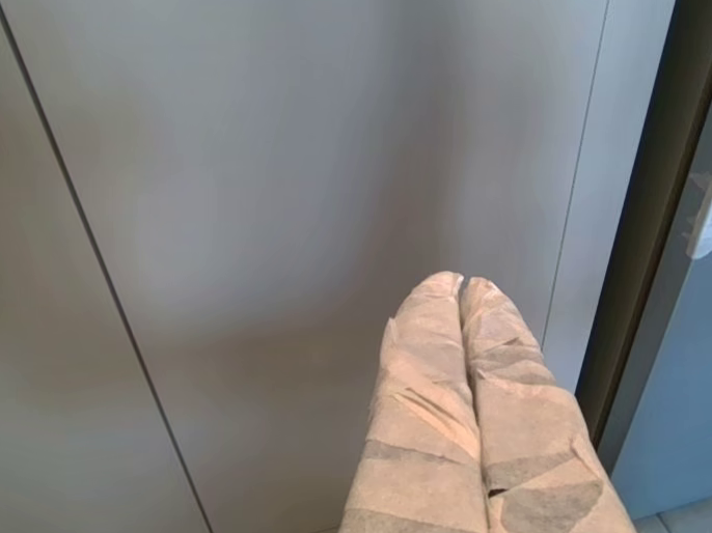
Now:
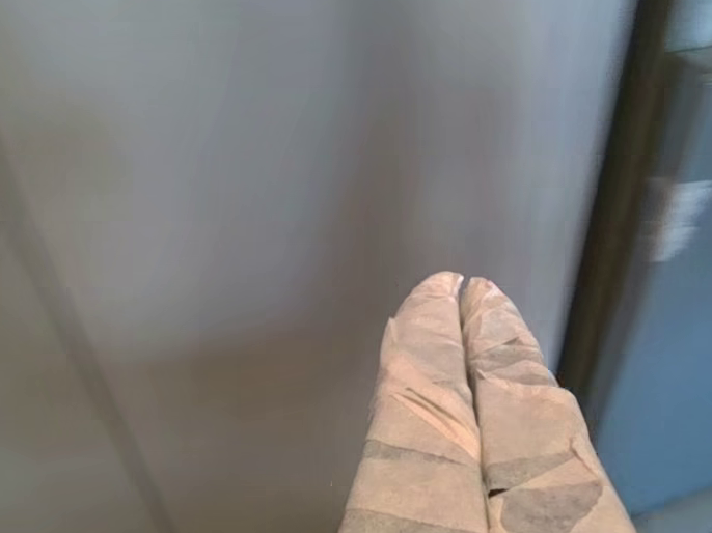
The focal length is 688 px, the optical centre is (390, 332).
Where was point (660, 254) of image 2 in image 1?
[695, 252]
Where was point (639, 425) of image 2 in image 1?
[668, 425]
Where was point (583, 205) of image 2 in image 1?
[621, 202]
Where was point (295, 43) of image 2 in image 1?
[344, 32]
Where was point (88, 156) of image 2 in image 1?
[142, 137]
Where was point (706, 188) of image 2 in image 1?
out of view
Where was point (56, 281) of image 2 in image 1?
[105, 258]
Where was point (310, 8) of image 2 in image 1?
out of view
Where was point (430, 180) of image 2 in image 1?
[469, 172]
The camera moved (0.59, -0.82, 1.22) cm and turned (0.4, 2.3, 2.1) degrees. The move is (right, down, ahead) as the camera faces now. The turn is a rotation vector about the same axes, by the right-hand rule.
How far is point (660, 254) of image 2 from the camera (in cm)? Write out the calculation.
In image 1: (695, 252)
Lens distortion: small
With the camera's turn undone = (695, 252) rotated by (-0.4, -2.3, -2.1) degrees = (659, 248)
Shift in y = 248 - 254 = -6 px, too small to triangulate
Estimated depth: about 69.9 cm
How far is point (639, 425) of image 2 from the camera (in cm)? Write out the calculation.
In image 1: (668, 425)
Lens distortion: small
With the camera's turn undone = (668, 425) rotated by (-0.4, -2.3, -2.1) degrees = (640, 419)
Shift in y = 419 - 425 = -6 px, too small to triangulate
Estimated depth: about 93.3 cm
